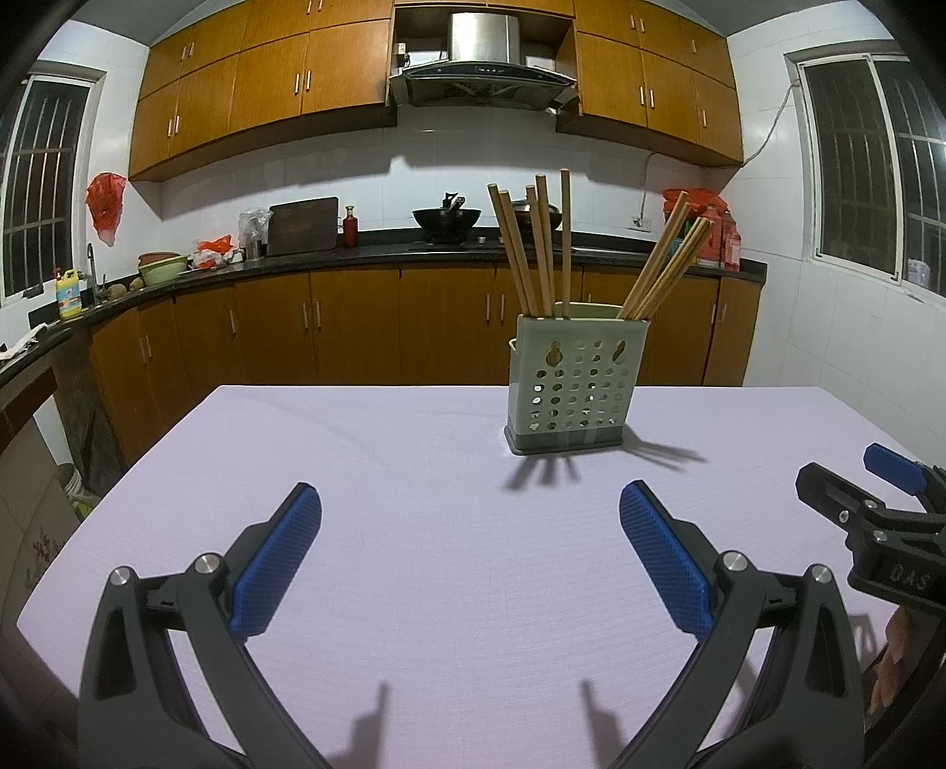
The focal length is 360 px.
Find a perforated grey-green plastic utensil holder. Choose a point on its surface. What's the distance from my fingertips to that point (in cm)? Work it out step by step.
Where the fingertips would meet: at (471, 480), depth ≈ 13.1 cm
Perforated grey-green plastic utensil holder: at (573, 372), depth ≈ 33.9 cm
Forward = object depth − fingertip depth = 33.9 − 13.1 = 20.8 cm
Right of the fingertips ≈ 9.7 cm
Down from the fingertips ≈ -4.8 cm
Straight-line distance = √(forward² + right² + down²) = √(20.8² + 9.7² + (-4.8)²) = 23.4 cm
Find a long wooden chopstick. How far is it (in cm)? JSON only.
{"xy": [648, 276], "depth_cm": 29.3}
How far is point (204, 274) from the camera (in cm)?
137.3
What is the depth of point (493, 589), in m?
0.219
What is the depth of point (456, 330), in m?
1.509
